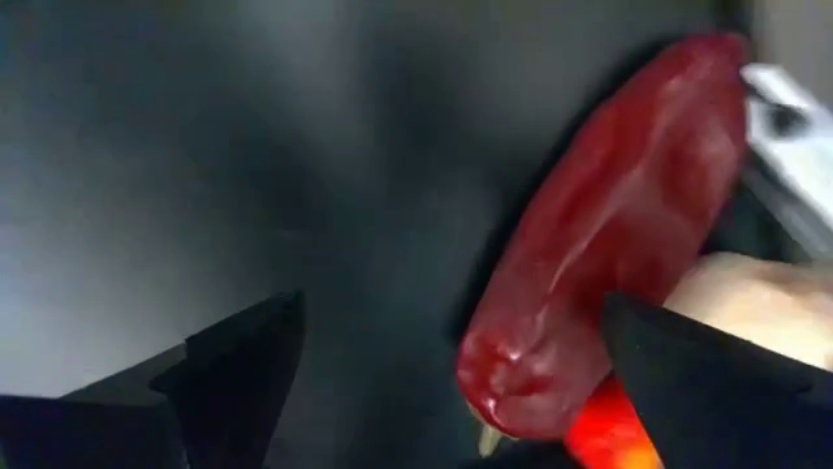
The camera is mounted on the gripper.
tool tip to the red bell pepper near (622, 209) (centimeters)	5.3
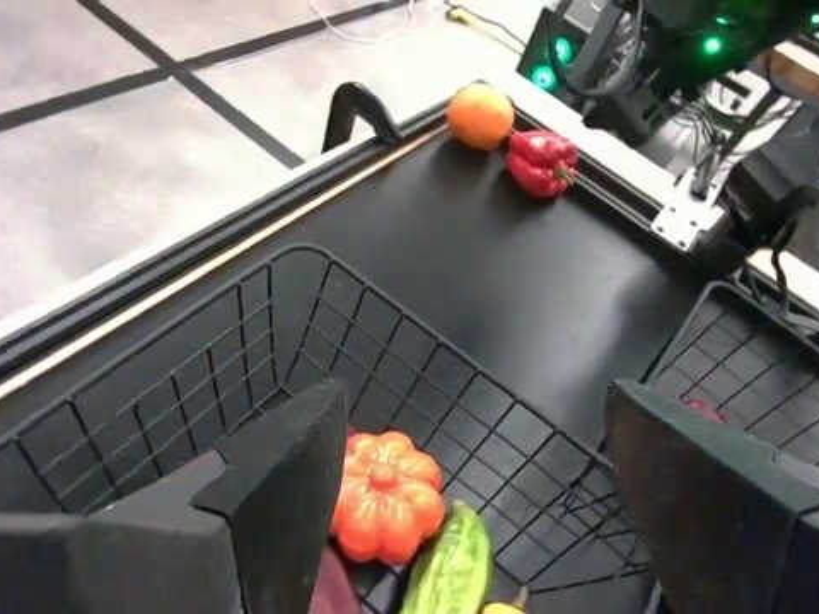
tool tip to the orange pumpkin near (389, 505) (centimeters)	23.7
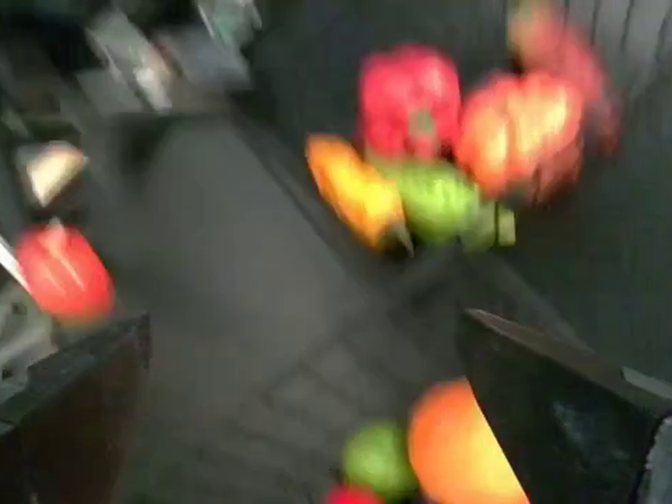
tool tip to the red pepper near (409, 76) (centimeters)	26.8
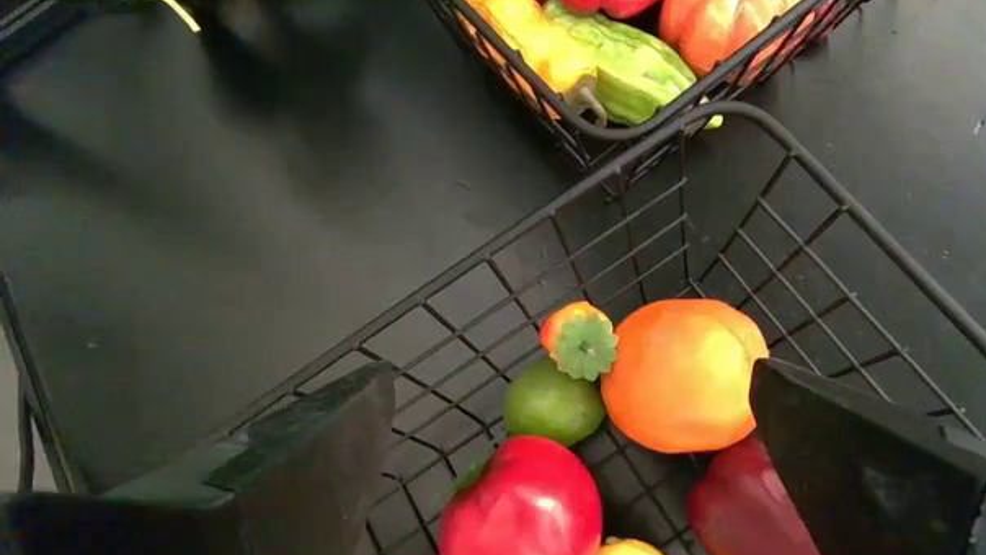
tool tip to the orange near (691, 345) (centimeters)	12.9
